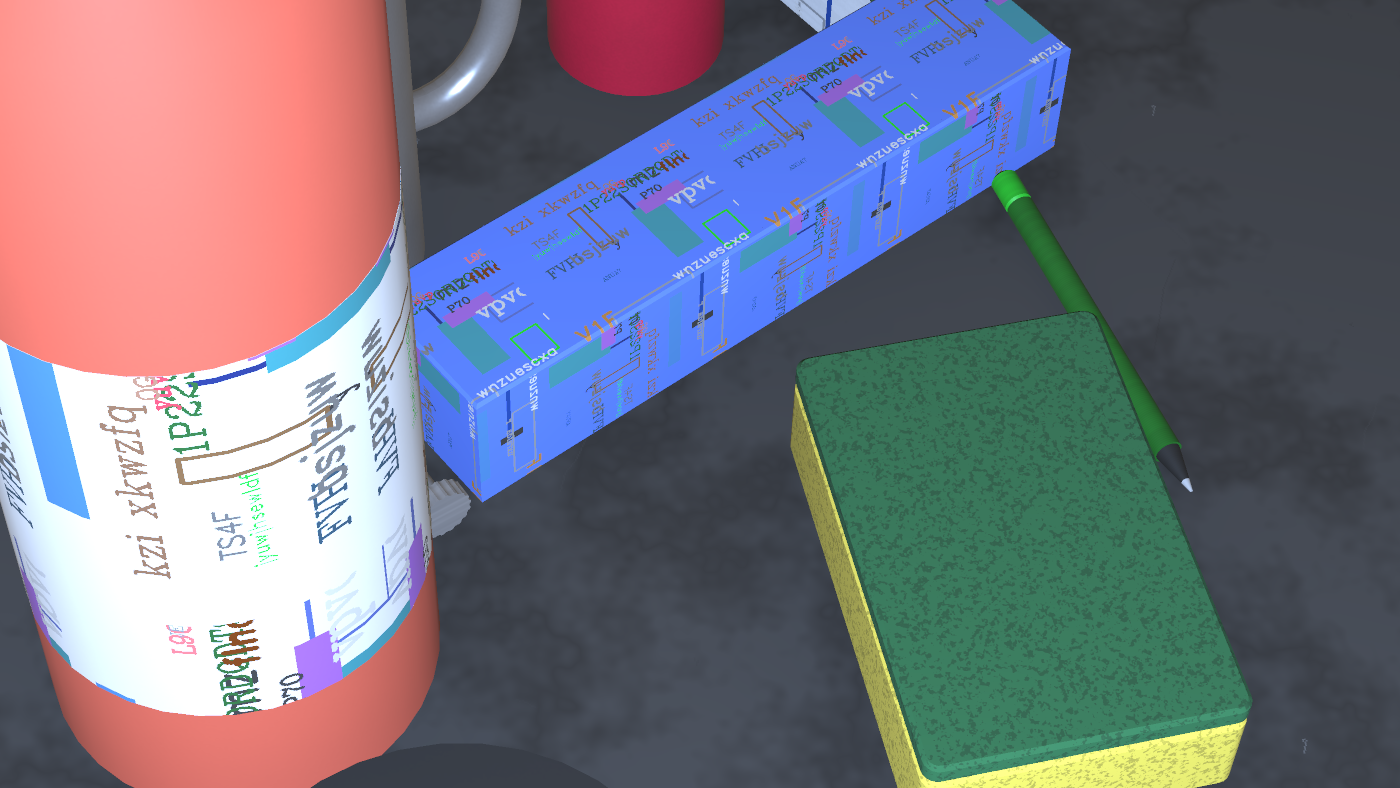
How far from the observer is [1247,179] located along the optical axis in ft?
2.506

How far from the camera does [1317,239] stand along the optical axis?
75.2 centimetres

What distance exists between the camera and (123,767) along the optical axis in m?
0.642

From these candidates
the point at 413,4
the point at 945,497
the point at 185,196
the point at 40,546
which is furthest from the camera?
the point at 413,4

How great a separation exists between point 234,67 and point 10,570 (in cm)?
24.7

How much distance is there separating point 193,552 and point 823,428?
166 millimetres

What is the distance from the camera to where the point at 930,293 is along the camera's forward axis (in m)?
0.738

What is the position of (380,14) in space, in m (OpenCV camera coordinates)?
(-0.055, -0.065, 0.506)

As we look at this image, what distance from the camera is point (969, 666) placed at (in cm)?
63.3

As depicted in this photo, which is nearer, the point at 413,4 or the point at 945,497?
the point at 945,497

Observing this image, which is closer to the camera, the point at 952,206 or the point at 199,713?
the point at 199,713

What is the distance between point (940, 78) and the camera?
73.1 centimetres

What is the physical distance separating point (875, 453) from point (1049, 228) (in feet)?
0.350

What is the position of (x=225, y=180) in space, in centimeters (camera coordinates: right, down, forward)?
(-7.9, -3.5, 48.7)

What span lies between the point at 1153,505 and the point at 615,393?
0.131 meters

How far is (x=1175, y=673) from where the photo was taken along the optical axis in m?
0.633

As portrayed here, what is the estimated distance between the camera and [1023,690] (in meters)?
0.630
